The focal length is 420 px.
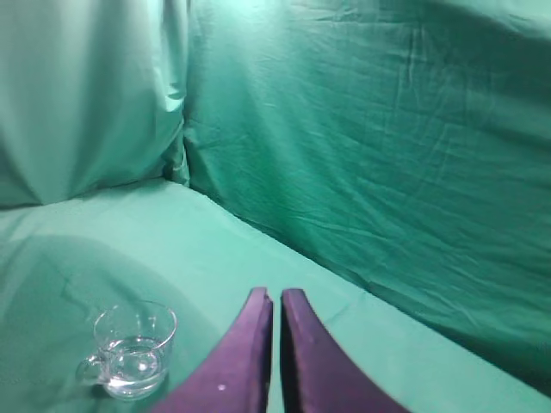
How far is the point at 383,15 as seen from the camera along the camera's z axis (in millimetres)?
633

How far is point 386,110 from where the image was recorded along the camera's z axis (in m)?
0.659

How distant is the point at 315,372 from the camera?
0.075 m

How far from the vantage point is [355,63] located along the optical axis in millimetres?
679

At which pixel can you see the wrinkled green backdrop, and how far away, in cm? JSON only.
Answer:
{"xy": [387, 129], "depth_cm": 66.5}

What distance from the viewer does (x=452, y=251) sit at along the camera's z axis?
0.636 m

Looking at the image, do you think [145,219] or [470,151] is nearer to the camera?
[470,151]

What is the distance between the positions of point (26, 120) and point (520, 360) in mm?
915

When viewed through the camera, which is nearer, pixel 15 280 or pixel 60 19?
pixel 15 280

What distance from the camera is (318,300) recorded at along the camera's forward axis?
67.8 cm

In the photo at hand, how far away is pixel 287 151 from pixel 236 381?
2.444 feet

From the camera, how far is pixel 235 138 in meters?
0.899

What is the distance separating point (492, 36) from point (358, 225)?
34.9 centimetres

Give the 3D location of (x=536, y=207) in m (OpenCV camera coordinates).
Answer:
(0.335, 0.021, 0.549)

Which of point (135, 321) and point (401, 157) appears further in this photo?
point (401, 157)

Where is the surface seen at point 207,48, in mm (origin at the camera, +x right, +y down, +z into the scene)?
(-150, -304, 903)

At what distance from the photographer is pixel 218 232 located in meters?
0.830

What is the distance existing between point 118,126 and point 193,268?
37.7cm
